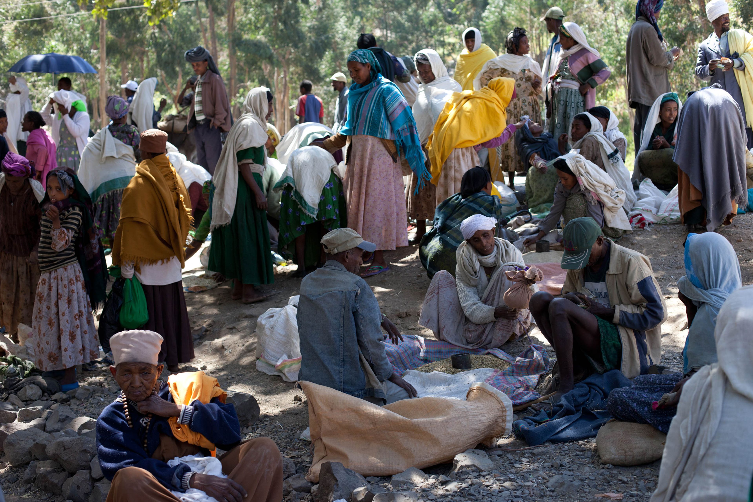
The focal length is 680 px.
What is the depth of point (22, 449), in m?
4.11
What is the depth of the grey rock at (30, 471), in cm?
394.1
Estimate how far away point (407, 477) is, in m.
3.29
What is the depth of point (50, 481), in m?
3.78
